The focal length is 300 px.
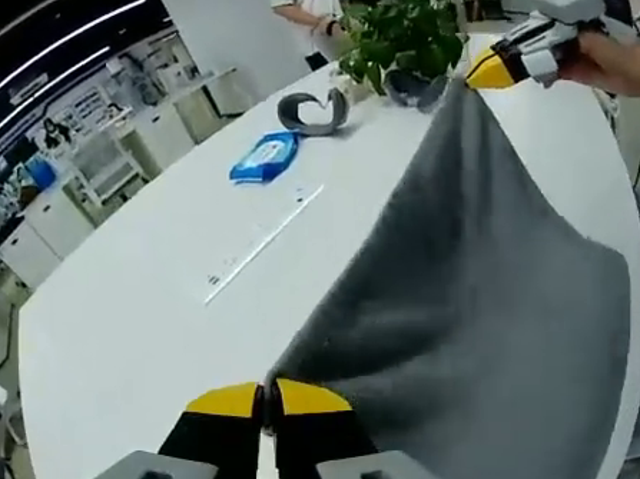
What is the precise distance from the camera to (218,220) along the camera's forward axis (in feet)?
1.815

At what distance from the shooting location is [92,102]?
4175mm

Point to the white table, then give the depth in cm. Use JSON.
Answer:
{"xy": [146, 325], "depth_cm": 40.2}

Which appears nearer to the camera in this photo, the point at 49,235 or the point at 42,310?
the point at 42,310

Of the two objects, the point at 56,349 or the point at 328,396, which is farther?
the point at 56,349

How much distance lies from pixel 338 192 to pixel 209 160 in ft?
1.522

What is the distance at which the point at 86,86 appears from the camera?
156.62 inches

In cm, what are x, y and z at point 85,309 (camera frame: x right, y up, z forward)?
(-47.8, -14.6, 47.5)

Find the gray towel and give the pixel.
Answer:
[476,310]

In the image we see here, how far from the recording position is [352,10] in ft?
2.230

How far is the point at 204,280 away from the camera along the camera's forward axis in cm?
44.2

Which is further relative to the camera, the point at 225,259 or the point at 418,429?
the point at 225,259

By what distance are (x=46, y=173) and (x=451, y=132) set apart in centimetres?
339.8

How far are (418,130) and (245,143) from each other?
468mm

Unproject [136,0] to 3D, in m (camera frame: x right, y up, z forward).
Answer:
(-2.798, 4.002, 3.100)

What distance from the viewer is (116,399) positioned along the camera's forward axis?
1.012ft

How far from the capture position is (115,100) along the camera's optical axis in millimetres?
4445

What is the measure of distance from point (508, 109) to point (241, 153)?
701 mm

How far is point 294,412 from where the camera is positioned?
79 millimetres
